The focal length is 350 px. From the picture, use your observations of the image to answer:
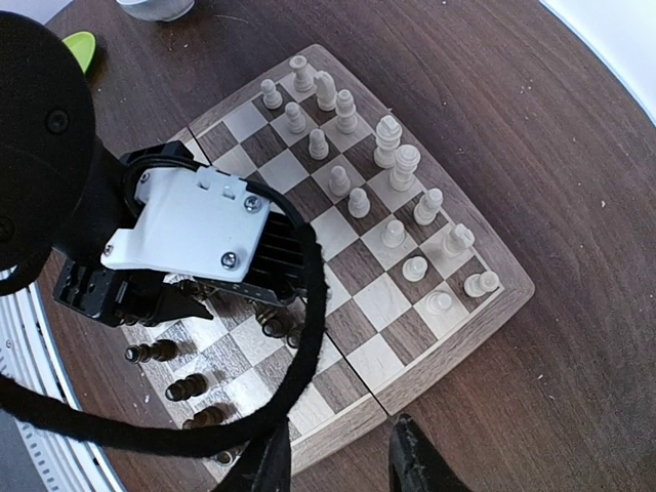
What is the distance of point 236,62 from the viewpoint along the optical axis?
1.060ft

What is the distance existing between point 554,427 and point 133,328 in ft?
1.187

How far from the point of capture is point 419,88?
0.981 ft

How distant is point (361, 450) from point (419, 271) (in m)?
0.149

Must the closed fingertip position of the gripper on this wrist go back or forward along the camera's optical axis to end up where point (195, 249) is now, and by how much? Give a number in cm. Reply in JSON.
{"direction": "forward", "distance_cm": 3.4}

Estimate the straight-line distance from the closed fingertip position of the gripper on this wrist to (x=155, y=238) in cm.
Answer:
9.9

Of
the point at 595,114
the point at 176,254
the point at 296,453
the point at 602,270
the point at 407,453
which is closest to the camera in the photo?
the point at 407,453

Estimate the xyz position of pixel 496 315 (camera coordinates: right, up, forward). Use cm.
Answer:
(11.7, -5.2, 22.8)

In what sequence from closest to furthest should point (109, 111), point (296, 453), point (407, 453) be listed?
point (407, 453), point (296, 453), point (109, 111)

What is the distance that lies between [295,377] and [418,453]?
39mm

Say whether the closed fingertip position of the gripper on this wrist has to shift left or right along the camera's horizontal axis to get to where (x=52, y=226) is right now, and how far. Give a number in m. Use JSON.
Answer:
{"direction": "left", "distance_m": 0.068}

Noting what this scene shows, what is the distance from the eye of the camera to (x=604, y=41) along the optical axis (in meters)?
0.295

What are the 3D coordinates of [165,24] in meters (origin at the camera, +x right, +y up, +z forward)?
(-0.216, 0.283, 0.352)

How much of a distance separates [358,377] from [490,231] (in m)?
0.143

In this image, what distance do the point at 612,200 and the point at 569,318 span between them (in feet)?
0.421

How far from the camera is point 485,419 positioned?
23.5cm

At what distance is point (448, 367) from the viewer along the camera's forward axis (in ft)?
0.732

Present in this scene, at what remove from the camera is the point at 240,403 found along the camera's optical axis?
0.229m

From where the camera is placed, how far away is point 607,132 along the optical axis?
0.276 metres

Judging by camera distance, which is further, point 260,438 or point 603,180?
point 603,180

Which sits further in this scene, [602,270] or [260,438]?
[602,270]

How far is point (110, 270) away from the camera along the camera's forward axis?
136mm

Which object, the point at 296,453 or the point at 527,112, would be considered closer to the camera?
the point at 296,453

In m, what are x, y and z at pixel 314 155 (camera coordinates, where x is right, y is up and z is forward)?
(-0.014, 0.067, 0.259)

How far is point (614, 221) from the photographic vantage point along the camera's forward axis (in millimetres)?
257

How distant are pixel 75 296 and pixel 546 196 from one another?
35.1 cm

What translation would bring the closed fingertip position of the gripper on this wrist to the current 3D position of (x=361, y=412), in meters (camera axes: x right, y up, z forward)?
(0.018, -0.062, 0.129)
